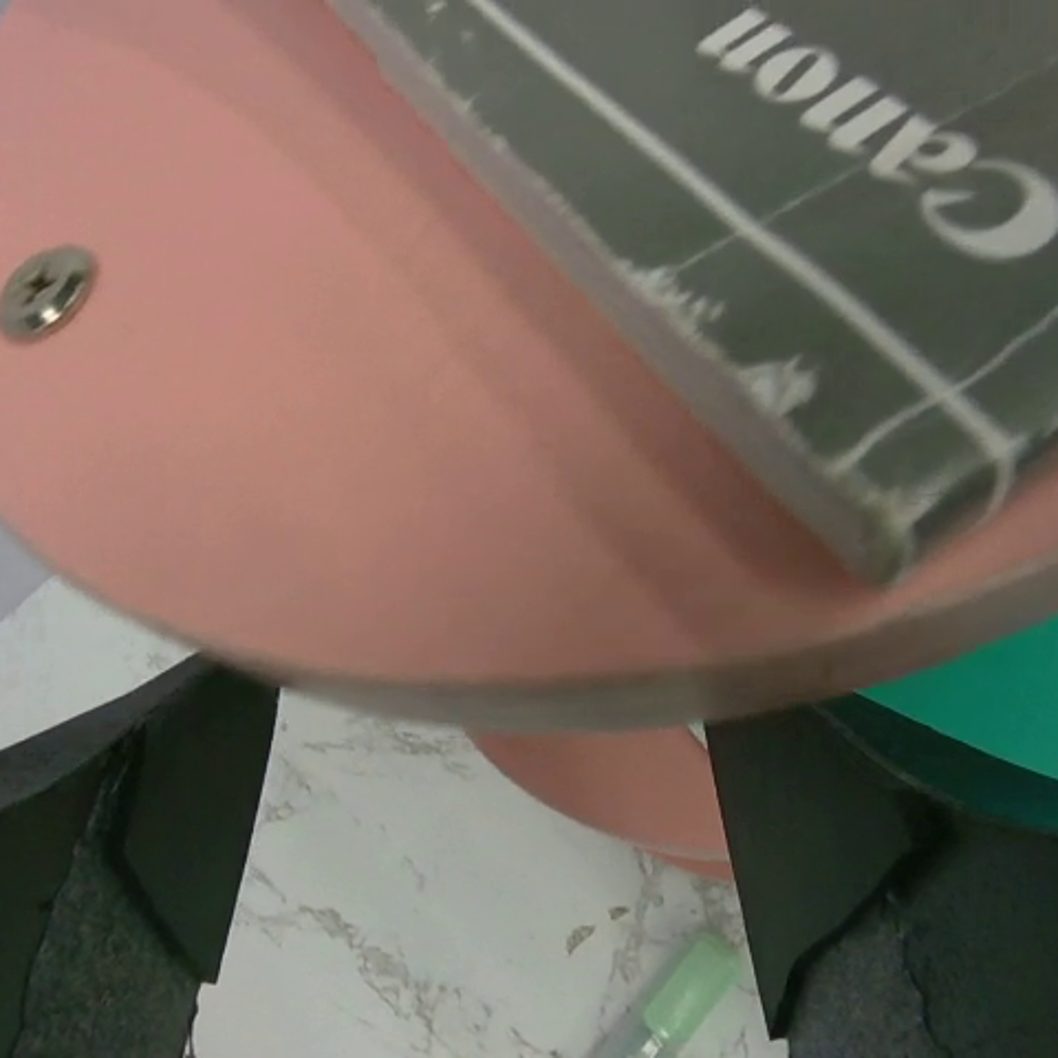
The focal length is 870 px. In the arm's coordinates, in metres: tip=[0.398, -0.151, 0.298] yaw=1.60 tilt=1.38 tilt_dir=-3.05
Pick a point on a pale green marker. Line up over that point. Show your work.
Pale green marker: pixel (699, 979)
Going straight down, the gripper lands at: (485, 640)
Error right in the image: about -0.006 m (measured parallel to the ground, though from here the point appears right of the landing spot)
Error up in the image: about -0.051 m
Image right, in the arm's axes = (cos(yaw), sin(yaw)) = (cos(1.60), sin(1.60)) = (-0.029, 1.000)
Image up, in the arm's axes = (-sin(yaw), cos(yaw)) = (-1.000, -0.029)
Move = error right * image right + error up * image up = -0.006 * (-0.029, 1.000) + (-0.051) * (-1.000, -0.029) = (0.051, -0.005) m
New position = tip + move = (0.398, -0.151) + (0.051, -0.005) = (0.449, -0.156) m
Length of the move = sqrt(0.051^2 + (-0.005)^2) = 0.051 m
Lined up to begin with (within 0.02 m)? 0.051 >= 0.02, so no
